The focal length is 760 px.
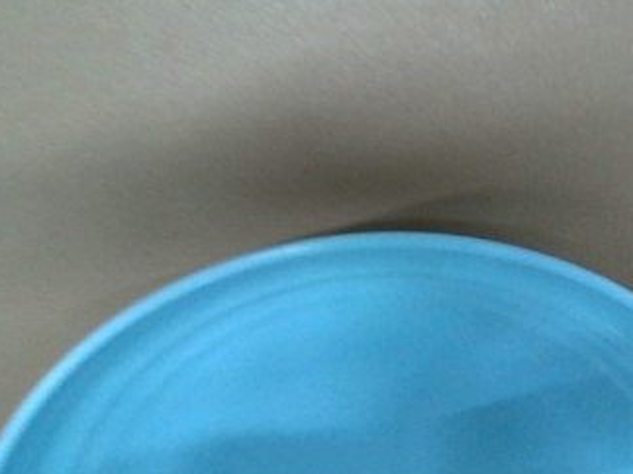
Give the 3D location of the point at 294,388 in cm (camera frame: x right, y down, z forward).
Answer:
(-0.5, 3.6, 17.9)

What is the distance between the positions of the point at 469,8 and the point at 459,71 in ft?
0.04

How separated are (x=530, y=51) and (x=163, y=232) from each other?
92 mm

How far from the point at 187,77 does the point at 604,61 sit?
92 millimetres

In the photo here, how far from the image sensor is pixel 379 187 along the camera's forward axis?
17.2 cm

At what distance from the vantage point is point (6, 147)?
17.7 cm

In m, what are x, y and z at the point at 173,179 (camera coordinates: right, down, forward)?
(-0.032, -0.013, 0.176)

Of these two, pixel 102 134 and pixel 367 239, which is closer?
pixel 367 239

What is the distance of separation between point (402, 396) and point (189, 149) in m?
0.07

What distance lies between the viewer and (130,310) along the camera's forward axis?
0.16 m

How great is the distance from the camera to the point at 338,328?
17.3 centimetres

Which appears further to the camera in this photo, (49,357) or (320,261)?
(49,357)

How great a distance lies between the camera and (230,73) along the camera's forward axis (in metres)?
0.17

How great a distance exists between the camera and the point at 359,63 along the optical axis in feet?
0.55

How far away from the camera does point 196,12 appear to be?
0.17 metres

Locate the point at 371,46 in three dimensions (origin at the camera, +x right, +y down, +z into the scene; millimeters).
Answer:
(12, -41, 165)

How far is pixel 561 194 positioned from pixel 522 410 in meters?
0.05

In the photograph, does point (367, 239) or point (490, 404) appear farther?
point (490, 404)

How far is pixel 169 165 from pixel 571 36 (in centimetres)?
9.3

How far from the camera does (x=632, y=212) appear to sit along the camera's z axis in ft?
0.55

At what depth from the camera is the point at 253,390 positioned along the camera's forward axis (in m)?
0.18
